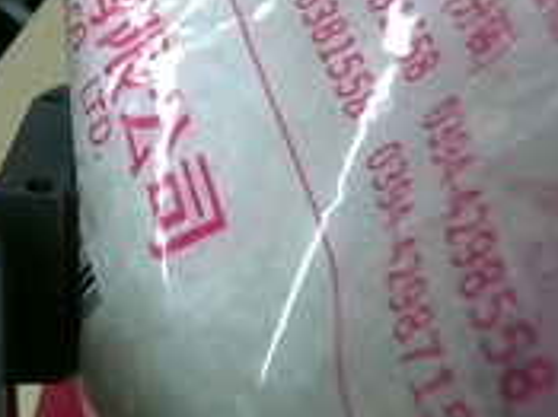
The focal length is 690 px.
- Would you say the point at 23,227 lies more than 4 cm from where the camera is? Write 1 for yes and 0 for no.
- 1
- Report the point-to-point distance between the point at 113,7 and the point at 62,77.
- It's about 33.1 cm.
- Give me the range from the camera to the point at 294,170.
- I'd say 7.2 cm.
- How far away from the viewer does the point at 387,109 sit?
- Depth: 7.0 cm.
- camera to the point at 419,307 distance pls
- Its depth is about 6.6 cm.
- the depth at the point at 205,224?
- It's about 7.5 cm away.
